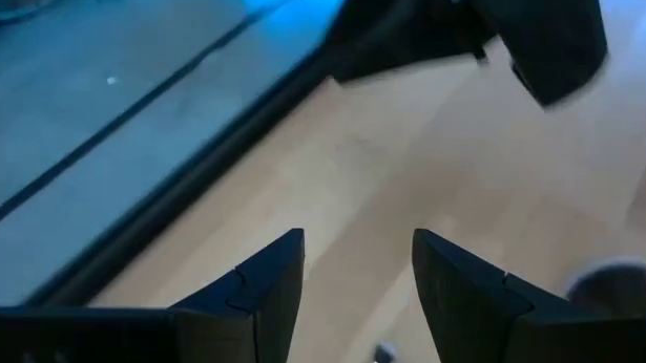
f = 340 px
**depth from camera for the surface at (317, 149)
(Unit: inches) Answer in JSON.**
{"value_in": 10.3}

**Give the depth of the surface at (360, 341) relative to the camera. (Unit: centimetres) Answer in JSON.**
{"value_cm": 18.4}

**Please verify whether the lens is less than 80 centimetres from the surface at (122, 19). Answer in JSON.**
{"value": false}

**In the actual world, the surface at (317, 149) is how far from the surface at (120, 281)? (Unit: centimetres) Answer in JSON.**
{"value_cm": 16.1}

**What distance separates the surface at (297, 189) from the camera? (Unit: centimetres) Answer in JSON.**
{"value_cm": 24.4}

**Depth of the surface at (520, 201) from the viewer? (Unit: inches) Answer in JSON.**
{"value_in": 8.6}

